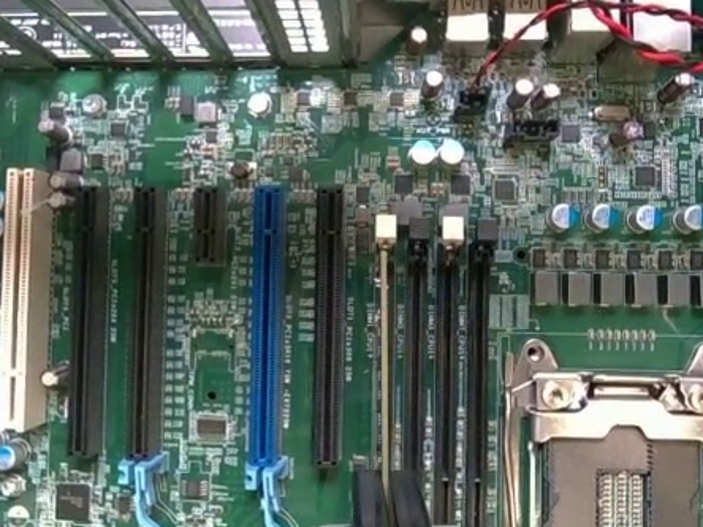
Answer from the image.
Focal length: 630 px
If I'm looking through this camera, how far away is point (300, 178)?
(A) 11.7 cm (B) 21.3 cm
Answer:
B
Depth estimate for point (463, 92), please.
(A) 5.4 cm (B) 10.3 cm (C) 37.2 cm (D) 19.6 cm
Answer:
D
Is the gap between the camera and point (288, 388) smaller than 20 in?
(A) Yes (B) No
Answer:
A
